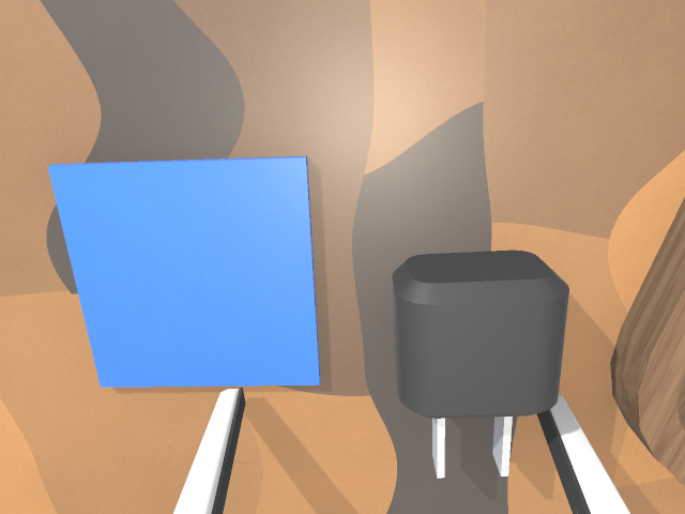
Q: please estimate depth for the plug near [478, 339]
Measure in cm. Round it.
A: 8 centimeters.
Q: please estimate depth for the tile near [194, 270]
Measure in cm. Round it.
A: 9 centimeters.
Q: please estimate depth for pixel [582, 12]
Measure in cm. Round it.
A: 8 centimeters.
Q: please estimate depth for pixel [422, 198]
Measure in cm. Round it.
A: 9 centimeters.
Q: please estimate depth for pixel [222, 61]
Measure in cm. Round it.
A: 8 centimeters.
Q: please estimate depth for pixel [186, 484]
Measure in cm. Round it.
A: 8 centimeters.
